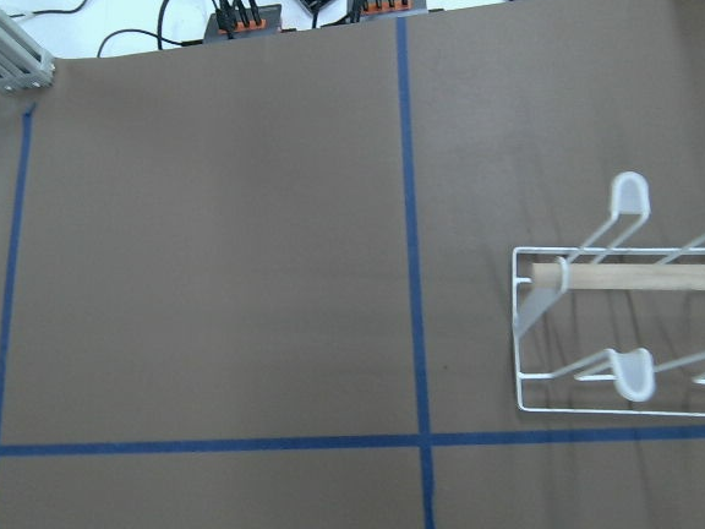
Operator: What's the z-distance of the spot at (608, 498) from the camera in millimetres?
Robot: Approx. 424 millimeters
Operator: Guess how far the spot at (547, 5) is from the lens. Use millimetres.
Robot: Approx. 540 millimeters
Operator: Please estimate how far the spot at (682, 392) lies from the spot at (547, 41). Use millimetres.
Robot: Approx. 327 millimeters
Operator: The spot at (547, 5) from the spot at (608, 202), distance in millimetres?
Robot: Approx. 202 millimeters
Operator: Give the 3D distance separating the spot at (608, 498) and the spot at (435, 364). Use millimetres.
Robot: Approx. 161 millimeters
